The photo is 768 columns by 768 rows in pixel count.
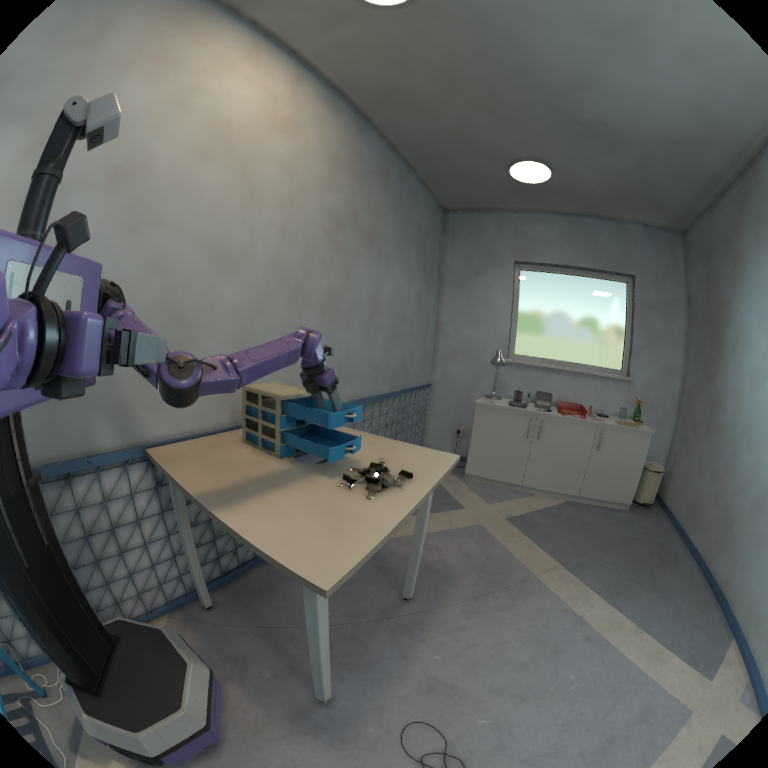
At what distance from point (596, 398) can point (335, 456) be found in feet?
8.538

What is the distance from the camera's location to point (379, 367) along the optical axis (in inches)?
84.71

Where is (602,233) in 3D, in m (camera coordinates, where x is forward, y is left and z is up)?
(2.141, -2.094, 1.442)

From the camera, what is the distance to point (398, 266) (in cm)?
217.6

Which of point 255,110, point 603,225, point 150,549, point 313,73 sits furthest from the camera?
point 603,225

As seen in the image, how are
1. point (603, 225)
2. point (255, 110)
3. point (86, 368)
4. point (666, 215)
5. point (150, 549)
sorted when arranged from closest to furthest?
point (86, 368)
point (150, 549)
point (255, 110)
point (666, 215)
point (603, 225)

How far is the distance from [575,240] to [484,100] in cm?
171.7

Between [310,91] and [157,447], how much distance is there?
1.800 m

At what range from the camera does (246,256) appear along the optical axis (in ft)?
3.460

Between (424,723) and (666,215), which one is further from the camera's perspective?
(666,215)

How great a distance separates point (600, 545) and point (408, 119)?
10.135 ft

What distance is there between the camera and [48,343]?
0.366 ft

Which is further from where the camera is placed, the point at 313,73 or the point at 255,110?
the point at 313,73

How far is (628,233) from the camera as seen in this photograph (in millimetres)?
2002

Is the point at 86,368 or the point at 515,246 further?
the point at 515,246

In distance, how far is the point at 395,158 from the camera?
6.146 feet

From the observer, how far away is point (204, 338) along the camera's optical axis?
96.6 centimetres

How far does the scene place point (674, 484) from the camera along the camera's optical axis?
67.29 inches

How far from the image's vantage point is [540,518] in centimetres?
190.7

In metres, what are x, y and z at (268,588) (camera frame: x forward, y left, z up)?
(1.124, 0.537, -0.951)

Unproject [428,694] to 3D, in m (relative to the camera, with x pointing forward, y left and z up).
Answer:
(0.656, -0.155, -1.081)

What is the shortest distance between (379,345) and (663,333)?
263.7 centimetres

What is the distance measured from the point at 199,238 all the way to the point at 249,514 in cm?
91.8
